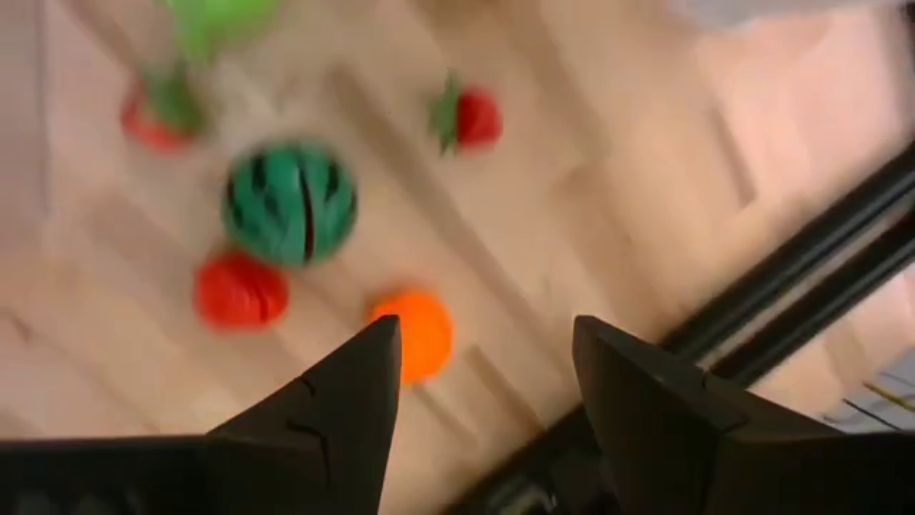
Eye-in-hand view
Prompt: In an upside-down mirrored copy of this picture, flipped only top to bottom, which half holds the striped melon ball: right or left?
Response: Left.

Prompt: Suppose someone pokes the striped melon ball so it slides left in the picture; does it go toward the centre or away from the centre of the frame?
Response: Away from the centre.

